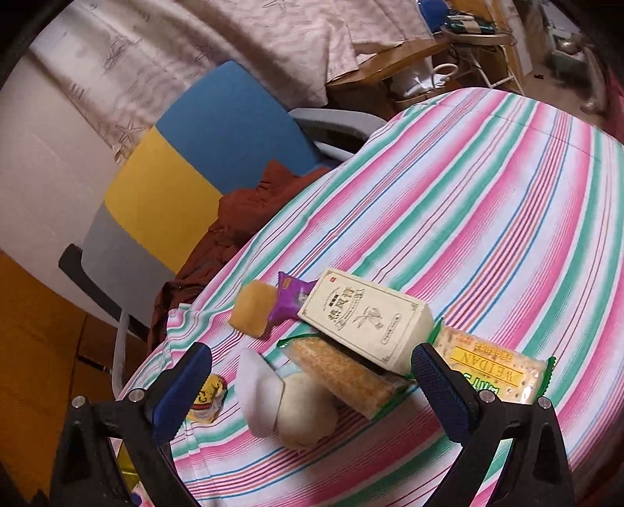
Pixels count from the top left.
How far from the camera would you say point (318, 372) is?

16.9 cm.

